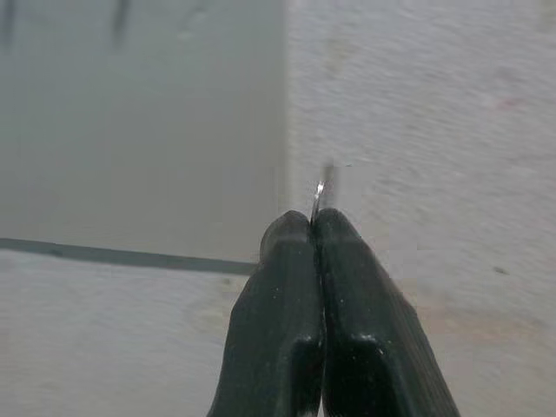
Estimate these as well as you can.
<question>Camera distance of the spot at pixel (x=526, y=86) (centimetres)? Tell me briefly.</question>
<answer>The camera is separated from the spot at pixel (x=526, y=86) by 12.9 centimetres.</answer>
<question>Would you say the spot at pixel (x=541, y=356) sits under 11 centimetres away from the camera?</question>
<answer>nope</answer>
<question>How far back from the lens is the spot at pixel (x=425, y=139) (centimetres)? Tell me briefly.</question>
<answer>Relative to the camera, the spot at pixel (x=425, y=139) sits at a depth of 14.3 centimetres.</answer>
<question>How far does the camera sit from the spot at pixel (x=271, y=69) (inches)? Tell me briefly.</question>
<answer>Seen from the camera, the spot at pixel (x=271, y=69) lies at a depth of 5.6 inches.</answer>
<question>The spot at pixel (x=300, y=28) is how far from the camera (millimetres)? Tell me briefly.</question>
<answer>The spot at pixel (x=300, y=28) sits 136 millimetres from the camera.</answer>
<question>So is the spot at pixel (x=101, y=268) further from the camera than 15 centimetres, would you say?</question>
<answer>yep</answer>
